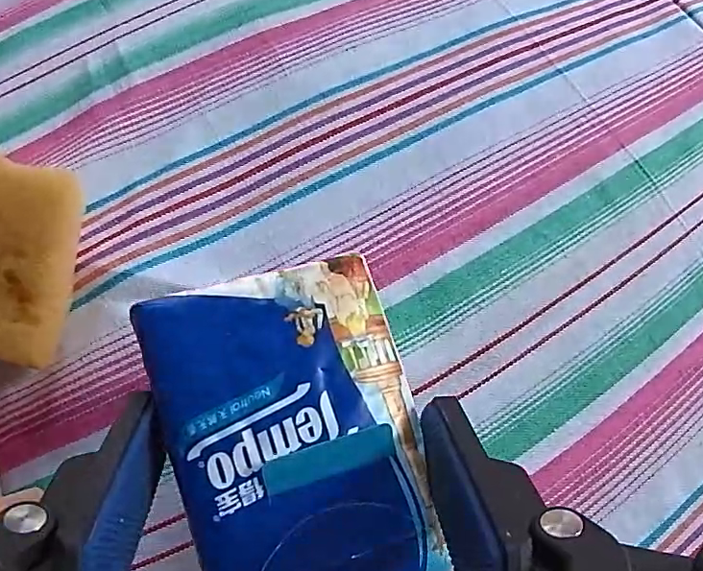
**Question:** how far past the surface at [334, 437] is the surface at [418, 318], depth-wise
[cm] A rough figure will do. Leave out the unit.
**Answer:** 6

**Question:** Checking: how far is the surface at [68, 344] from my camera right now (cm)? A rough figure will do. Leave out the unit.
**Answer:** 16

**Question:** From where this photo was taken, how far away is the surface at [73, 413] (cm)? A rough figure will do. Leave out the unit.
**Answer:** 15

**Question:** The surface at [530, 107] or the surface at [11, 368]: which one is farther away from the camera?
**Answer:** surface at [530, 107]

